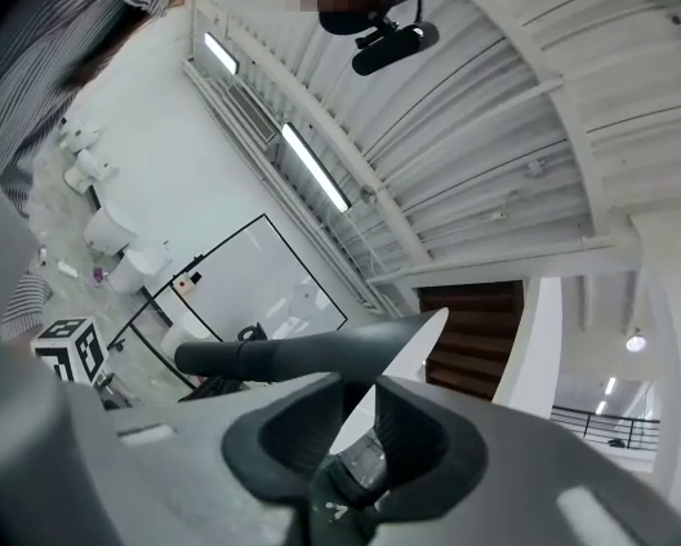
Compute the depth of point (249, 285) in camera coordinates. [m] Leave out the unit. 1.47
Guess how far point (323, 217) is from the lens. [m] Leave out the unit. 3.36
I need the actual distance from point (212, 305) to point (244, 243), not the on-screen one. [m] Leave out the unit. 0.53
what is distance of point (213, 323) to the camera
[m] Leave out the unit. 1.32
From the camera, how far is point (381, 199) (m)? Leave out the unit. 1.96
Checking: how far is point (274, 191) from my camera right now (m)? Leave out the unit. 3.09
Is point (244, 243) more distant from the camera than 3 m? no
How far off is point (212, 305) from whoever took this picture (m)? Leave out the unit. 1.32
